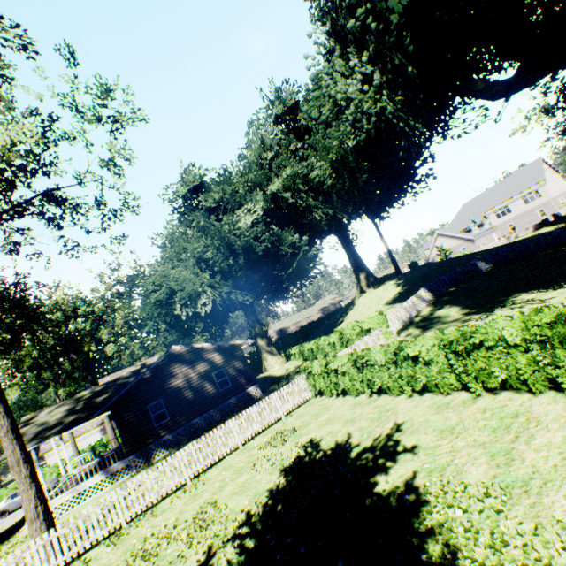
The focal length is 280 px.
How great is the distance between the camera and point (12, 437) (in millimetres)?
11289

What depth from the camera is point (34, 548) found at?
31.6 feet

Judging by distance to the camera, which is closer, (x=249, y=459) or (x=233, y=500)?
(x=233, y=500)

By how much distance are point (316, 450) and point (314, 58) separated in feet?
64.8

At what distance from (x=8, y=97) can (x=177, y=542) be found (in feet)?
61.6

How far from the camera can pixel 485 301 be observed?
18.4 meters

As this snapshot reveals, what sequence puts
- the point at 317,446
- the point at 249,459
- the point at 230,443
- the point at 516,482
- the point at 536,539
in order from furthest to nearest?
the point at 230,443, the point at 249,459, the point at 317,446, the point at 516,482, the point at 536,539

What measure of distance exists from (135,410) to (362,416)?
662 inches

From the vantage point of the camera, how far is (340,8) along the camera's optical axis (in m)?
9.55

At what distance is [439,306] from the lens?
2161cm

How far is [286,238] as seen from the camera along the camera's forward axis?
28.9 meters

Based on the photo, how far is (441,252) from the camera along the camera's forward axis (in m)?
51.4

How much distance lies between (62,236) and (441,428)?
17611 mm

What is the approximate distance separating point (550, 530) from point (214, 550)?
6.89 metres

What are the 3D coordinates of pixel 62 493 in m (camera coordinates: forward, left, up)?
(18.16, 14.16, -13.48)

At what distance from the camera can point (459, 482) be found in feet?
17.7

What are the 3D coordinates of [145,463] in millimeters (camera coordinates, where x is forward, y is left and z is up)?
(19812, 9628, -12661)

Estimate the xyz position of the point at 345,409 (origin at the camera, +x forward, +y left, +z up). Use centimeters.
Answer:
(1189, -262, -530)

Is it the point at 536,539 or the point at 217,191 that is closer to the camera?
the point at 536,539

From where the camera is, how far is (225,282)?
3136 cm

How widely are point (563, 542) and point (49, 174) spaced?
19275 millimetres

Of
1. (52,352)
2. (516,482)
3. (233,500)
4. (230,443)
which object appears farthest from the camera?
(52,352)

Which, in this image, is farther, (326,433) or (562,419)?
(326,433)
